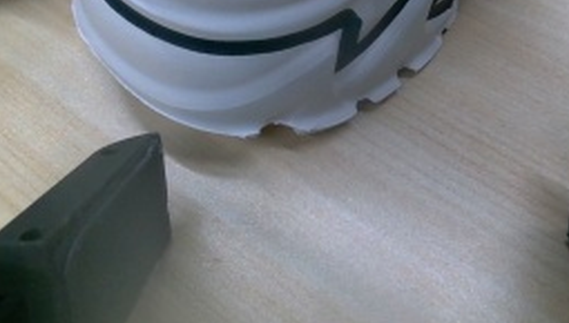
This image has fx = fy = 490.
Query: Estimate depth: the table at 478,139.
Result: 107 millimeters.
Query: What is the distance between the camera and point 253,92?
Result: 94 millimeters.
Query: Check: point 545,159 nearer than 300 millimeters to camera? (Y/N)
Result: Y.
Query: What is the distance between point 7,143 and the table at 478,139, measured point to point?
Result: 109 millimeters.
Query: What's the distance from my viewpoint to point 532,292?
Result: 93 millimeters.
Query: How far from the camera would you say point 532,54 is?
Result: 115 millimeters.
Query: Please identify which of point 7,143 and point 478,275 is nearest the camera.
Result: Point 478,275.
Query: How far away from the viewer does point 291,286 sit?
Result: 98 millimeters.
